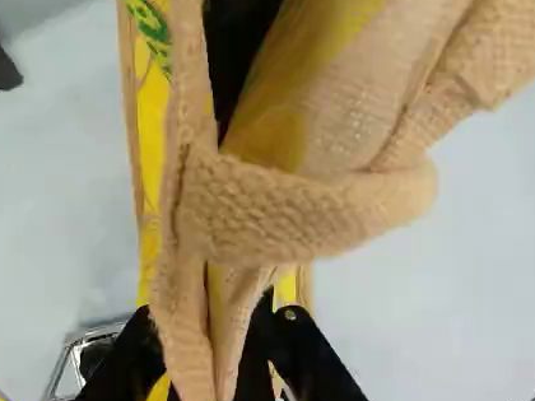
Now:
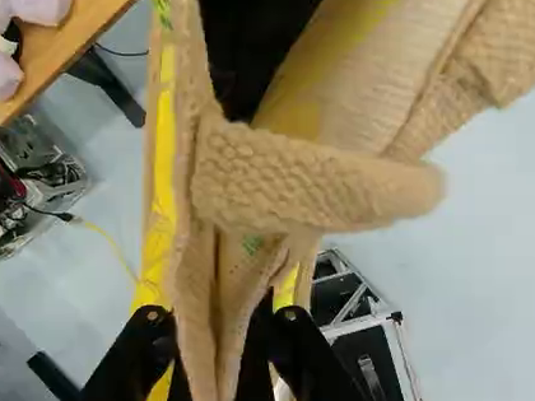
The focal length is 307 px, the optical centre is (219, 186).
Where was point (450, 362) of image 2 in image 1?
out of view
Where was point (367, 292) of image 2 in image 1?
hidden
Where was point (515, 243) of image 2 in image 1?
[410, 300]
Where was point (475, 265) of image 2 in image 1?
[374, 318]
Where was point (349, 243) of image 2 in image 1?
hidden
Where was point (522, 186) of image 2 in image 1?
[427, 245]
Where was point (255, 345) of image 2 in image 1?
on the gripper
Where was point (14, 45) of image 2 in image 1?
out of view
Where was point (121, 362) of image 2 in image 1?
on the gripper
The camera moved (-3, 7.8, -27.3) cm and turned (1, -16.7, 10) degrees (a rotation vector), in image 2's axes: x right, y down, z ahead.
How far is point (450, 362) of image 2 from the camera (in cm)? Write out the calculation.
Same point in image 1: out of view, so can't triangulate
Estimated depth ≈ 129.4 cm
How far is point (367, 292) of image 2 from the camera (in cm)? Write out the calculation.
Same point in image 1: hidden, so can't triangulate
Estimated depth ≈ 81.7 cm
